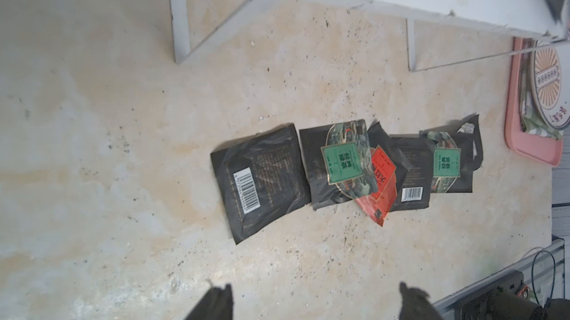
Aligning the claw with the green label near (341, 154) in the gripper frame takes 4 centimeters right and 8 centimeters down.
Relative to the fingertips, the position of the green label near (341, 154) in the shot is higher.
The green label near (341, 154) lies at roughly 32 centimeters from the camera.
